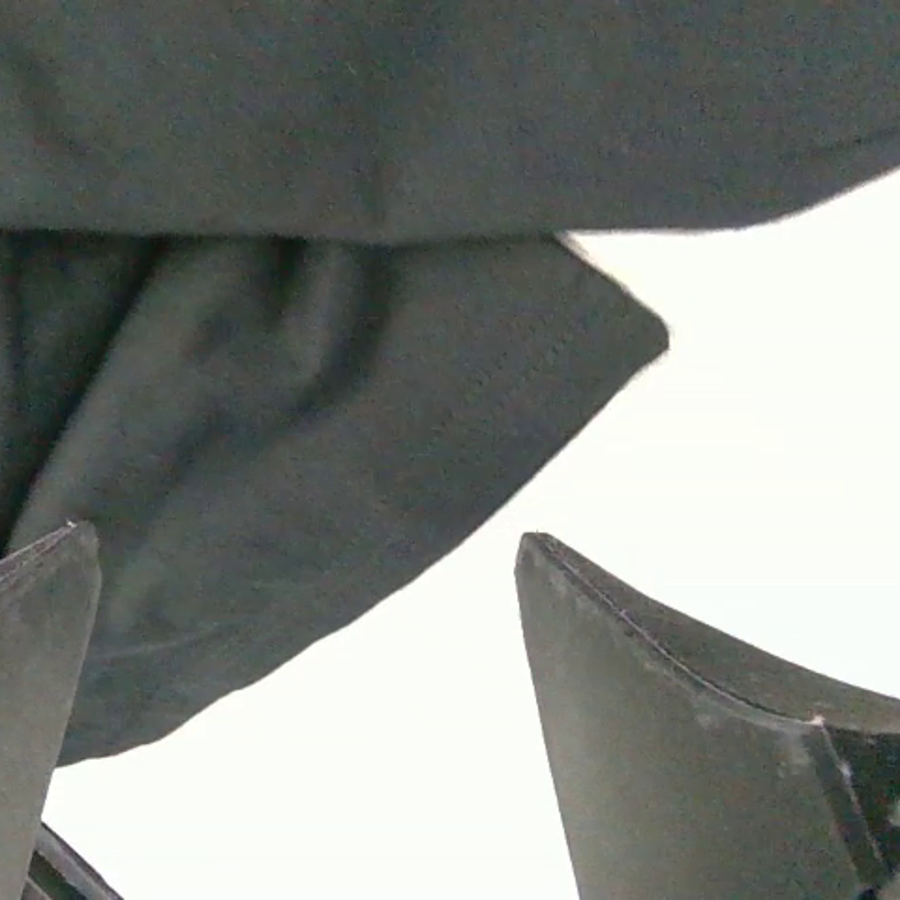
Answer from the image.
From the end effector fingertips to the garment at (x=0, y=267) it is 0.081 meters.
